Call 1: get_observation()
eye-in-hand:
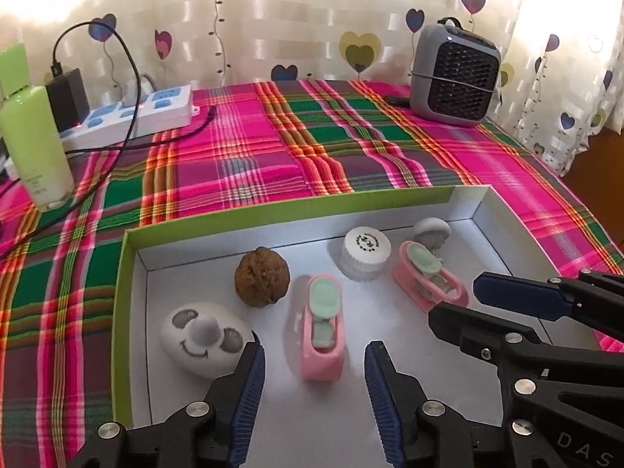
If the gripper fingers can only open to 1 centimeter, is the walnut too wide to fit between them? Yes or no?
yes
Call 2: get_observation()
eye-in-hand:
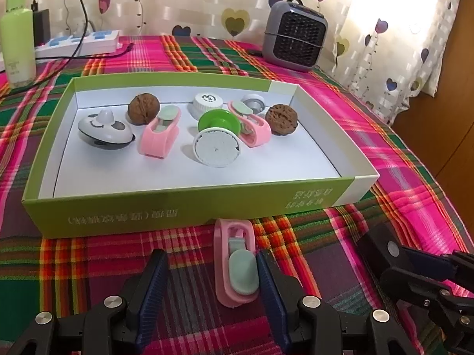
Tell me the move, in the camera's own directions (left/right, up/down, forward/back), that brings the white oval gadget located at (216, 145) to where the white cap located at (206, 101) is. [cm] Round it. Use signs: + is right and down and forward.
-1, -5, 4
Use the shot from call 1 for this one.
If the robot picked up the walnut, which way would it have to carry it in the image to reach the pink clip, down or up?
down
